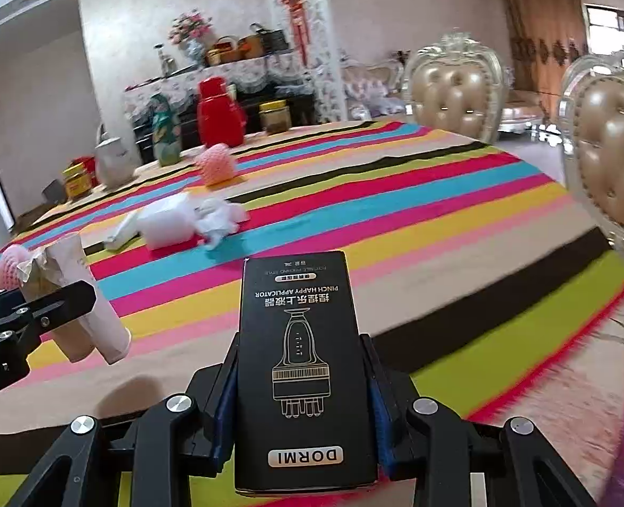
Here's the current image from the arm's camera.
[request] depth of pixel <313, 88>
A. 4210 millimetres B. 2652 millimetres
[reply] B. 2652 millimetres
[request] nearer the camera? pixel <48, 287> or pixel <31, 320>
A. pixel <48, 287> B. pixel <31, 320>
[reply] B. pixel <31, 320>
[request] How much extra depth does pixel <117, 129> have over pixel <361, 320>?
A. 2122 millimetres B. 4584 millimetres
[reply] A. 2122 millimetres
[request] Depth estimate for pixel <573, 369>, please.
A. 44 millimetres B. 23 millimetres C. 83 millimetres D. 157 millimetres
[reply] D. 157 millimetres
